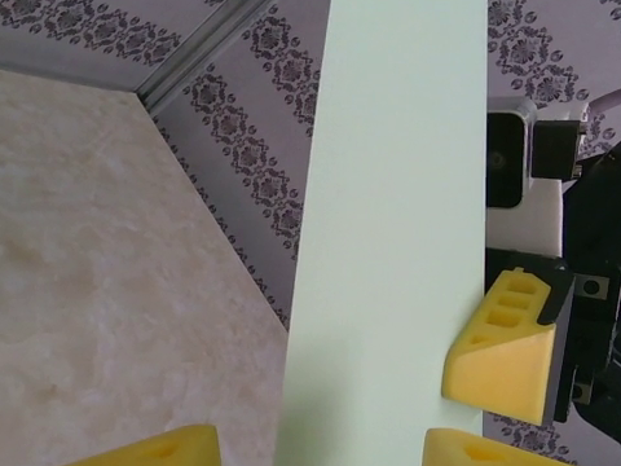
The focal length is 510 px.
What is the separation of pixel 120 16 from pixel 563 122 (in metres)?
0.63

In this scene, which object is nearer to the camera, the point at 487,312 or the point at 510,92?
the point at 487,312

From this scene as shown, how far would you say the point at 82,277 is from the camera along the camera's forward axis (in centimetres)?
49.1

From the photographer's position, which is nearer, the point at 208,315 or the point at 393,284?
the point at 393,284

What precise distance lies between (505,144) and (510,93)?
538mm

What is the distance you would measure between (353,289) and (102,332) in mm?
425

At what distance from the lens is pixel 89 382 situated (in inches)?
16.93

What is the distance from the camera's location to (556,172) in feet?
0.64

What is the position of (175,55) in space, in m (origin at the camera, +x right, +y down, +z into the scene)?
(-0.207, -0.271, 0.797)

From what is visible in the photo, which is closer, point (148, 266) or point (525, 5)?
point (148, 266)

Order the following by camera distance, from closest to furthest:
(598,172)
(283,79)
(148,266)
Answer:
1. (598,172)
2. (148,266)
3. (283,79)

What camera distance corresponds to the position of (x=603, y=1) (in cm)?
63.0

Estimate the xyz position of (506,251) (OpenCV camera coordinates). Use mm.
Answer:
(74, 7, 192)

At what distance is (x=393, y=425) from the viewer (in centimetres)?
12.0

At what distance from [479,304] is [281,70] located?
0.68 m

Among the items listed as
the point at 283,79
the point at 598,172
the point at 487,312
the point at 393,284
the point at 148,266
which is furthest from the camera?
the point at 283,79

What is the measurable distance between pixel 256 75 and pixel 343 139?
72.2 centimetres

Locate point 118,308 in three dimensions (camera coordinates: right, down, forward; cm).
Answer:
(-19.2, 7.6, 50.6)

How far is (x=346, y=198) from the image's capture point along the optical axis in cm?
10.9

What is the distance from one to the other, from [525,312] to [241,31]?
29.07 inches

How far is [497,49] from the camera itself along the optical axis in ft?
2.20

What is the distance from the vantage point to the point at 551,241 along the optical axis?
0.19m

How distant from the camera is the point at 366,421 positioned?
4.39 inches
